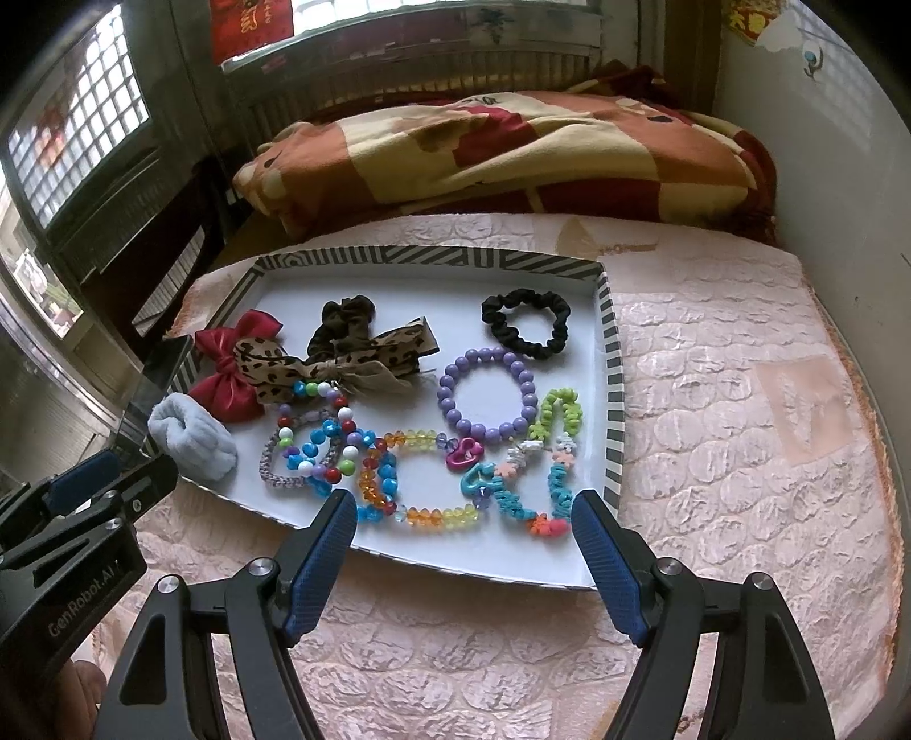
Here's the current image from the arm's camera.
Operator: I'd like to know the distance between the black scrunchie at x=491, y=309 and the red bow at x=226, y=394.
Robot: 213 millimeters
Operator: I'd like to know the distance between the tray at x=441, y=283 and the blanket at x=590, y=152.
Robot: 192 millimeters
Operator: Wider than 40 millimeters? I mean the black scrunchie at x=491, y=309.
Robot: yes
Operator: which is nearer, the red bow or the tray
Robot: the red bow
